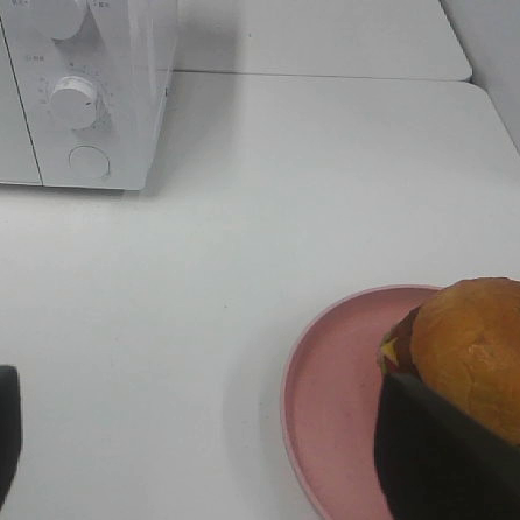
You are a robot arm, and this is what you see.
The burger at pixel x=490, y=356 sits 30cm from the camera.
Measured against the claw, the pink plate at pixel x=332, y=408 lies right.
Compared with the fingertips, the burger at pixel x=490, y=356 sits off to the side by 15cm right.
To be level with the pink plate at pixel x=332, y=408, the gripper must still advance 22cm.
